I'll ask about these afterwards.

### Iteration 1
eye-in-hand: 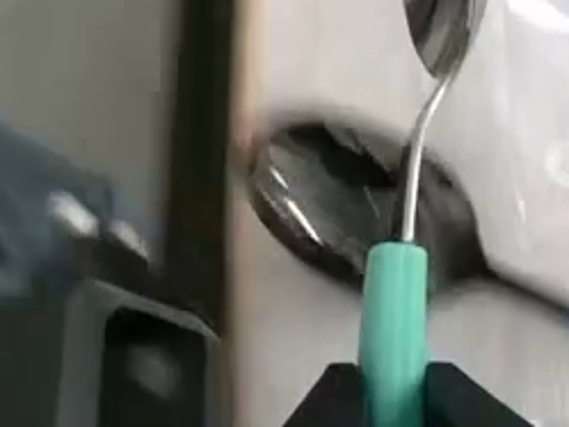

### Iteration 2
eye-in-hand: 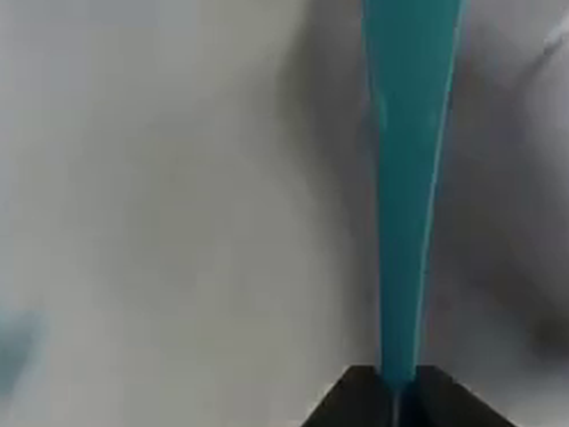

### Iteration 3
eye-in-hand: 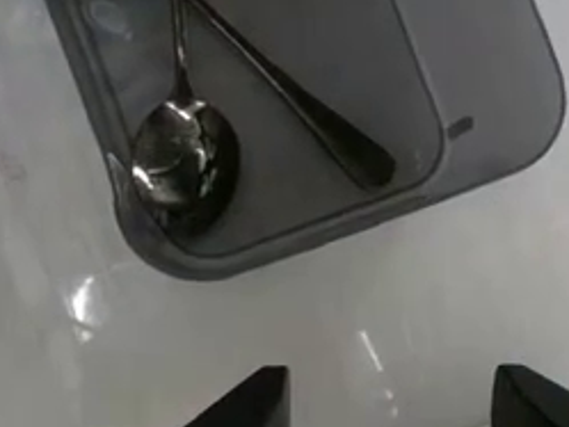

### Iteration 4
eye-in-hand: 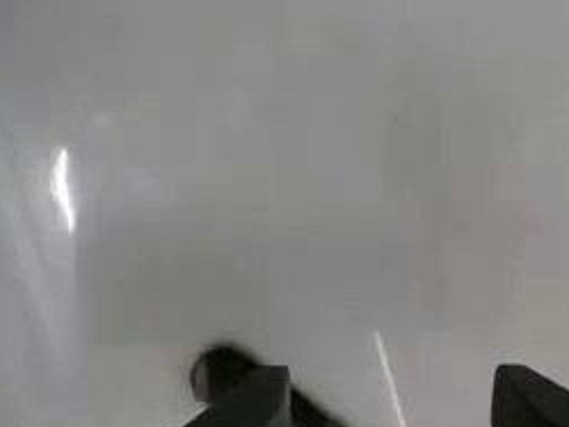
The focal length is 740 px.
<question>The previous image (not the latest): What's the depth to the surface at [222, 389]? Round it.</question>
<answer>0.28m</answer>
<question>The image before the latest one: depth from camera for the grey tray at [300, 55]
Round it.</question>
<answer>0.30m</answer>
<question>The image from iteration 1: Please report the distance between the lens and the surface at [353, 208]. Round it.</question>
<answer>0.16m</answer>
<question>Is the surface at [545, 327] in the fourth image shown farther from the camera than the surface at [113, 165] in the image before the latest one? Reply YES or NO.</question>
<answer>NO</answer>
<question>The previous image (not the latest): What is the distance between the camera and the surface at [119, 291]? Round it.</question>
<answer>0.28m</answer>
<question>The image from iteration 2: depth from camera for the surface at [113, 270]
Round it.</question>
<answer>0.26m</answer>
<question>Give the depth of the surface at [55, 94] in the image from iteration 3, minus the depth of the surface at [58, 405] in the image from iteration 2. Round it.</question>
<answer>0.06m</answer>
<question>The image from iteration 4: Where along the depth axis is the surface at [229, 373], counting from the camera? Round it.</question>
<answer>0.19m</answer>
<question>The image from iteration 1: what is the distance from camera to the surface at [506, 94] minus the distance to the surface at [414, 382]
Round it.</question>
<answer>0.06m</answer>
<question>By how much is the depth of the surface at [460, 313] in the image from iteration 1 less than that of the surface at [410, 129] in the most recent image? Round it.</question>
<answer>0.04m</answer>
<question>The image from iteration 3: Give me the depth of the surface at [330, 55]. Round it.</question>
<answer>0.30m</answer>
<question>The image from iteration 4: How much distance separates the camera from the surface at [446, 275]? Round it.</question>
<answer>0.20m</answer>
